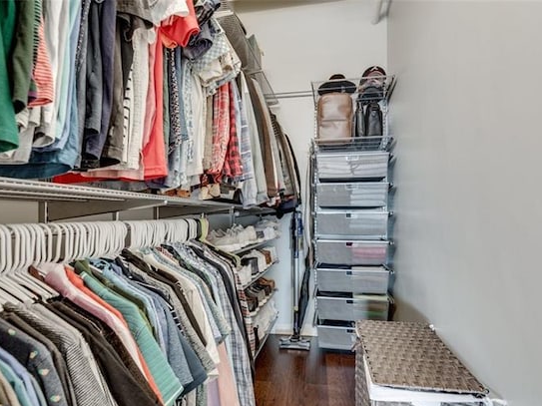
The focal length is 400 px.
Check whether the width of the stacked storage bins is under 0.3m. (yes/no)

no

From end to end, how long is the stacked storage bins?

about 1.53m

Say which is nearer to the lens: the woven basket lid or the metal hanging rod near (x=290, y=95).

the woven basket lid

